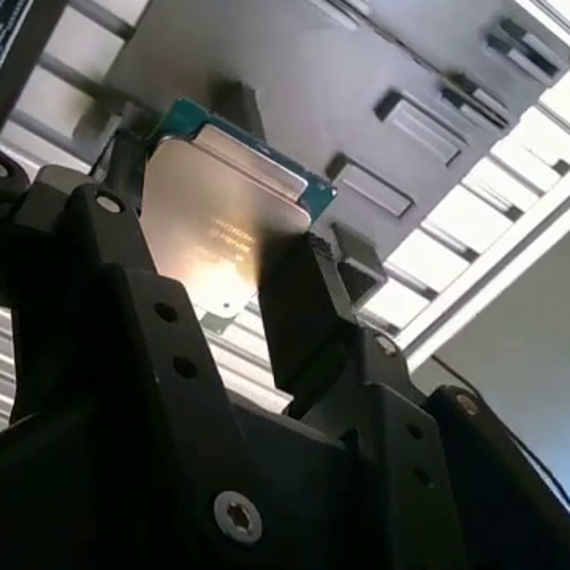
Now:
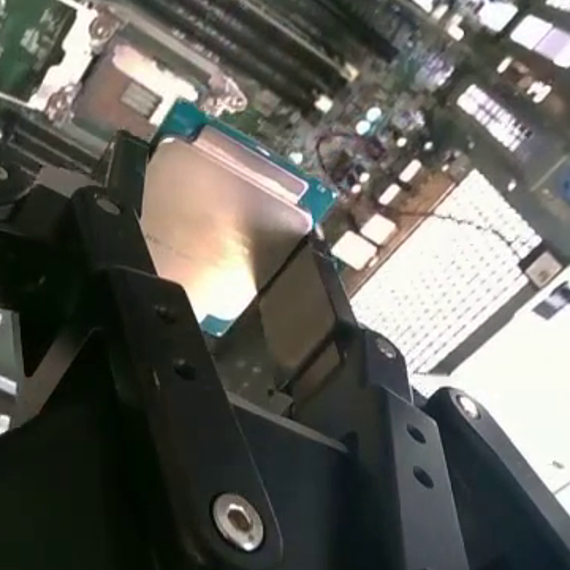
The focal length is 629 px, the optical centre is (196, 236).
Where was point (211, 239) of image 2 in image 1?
moved
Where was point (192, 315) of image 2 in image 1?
on the gripper
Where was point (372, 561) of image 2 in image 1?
on the gripper
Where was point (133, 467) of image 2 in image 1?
on the gripper
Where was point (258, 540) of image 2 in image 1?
on the gripper
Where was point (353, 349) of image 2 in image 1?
on the gripper
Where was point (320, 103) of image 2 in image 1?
out of view
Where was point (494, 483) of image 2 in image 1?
on the gripper
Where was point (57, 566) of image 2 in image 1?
on the gripper
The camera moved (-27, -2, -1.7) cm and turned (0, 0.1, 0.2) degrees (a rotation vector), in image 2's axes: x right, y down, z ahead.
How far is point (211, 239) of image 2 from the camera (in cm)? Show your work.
In image 1: it moved, so can't triangulate
Estimated depth ≈ 14.4 cm
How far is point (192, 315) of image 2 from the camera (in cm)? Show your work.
In image 1: it moves with the camera, so can't triangulate
Estimated depth ≈ 8.9 cm
